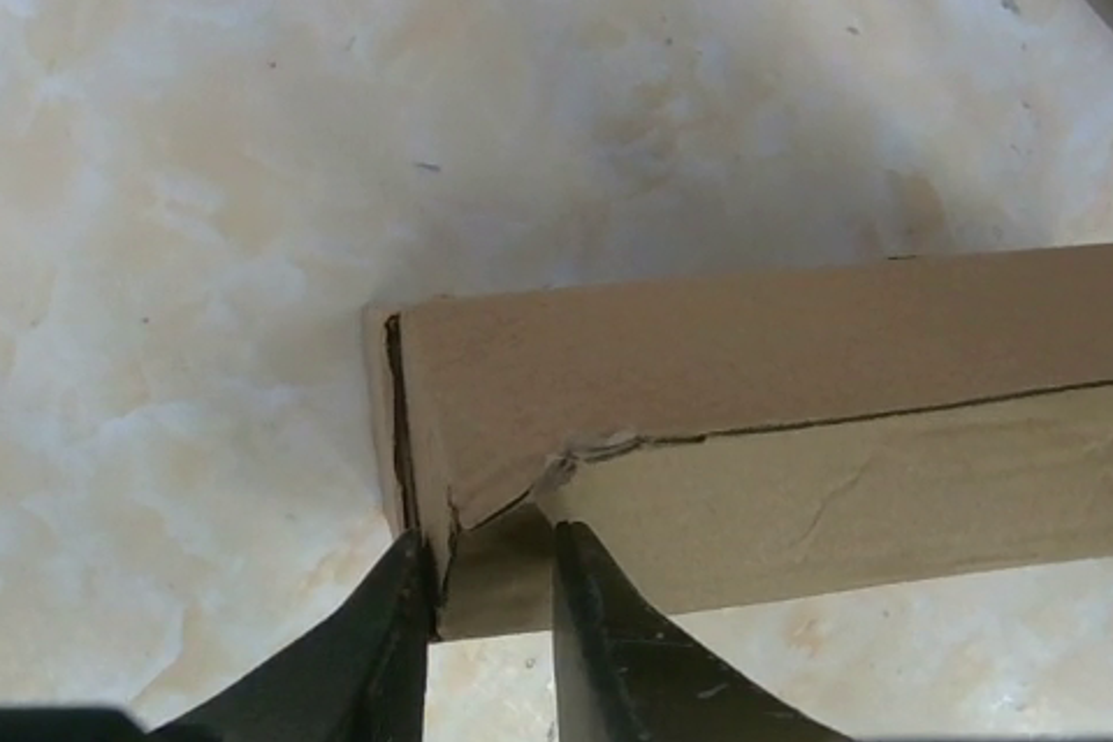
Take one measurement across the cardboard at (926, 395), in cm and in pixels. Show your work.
Actual size ~ 5.3 cm
Opposite edges: (911, 261), (946, 572)
Size in the image = sqrt((946 - 911)**2 + (572 - 261)**2) = 313 px
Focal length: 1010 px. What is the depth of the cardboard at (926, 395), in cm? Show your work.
Depth = focal length * actual size / size in the image = 1010 * 5.3 / 313 = 17.1 cm
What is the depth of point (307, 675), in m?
0.091
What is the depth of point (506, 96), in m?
0.238
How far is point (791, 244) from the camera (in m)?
0.253
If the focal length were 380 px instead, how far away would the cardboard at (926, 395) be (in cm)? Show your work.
Depth = focal length * actual size / size in the image = 380 * 5.3 / 313 = 6.4 cm
